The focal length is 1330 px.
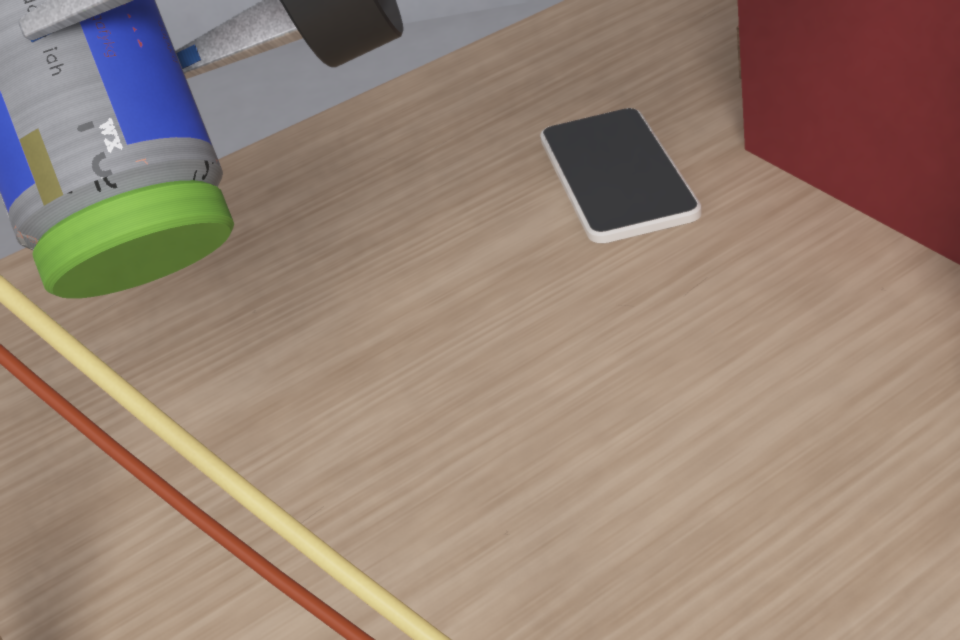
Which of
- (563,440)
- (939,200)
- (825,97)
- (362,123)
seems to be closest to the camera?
(563,440)

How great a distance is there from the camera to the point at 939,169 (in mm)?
686

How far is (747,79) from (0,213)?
208.8cm

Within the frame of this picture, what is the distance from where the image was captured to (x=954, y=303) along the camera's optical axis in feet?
2.227

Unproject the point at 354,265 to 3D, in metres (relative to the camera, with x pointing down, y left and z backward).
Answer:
(-0.033, 0.075, -0.798)

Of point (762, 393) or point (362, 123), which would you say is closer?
point (762, 393)

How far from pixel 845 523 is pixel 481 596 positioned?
160mm

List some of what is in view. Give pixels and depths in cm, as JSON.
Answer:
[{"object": "jar", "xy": [105, 152], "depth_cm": 40.8}]

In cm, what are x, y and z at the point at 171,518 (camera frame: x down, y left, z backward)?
(9.6, 14.9, -64.4)

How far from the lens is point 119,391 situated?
278 mm

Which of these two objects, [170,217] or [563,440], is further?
[563,440]

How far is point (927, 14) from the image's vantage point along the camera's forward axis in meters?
0.647

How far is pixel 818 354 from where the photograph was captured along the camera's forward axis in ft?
2.179

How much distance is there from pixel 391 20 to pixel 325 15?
0.024 meters

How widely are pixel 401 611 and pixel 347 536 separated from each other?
0.358 meters

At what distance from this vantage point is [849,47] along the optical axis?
2.319ft

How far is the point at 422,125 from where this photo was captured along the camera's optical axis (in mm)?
929

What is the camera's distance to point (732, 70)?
3.019 ft
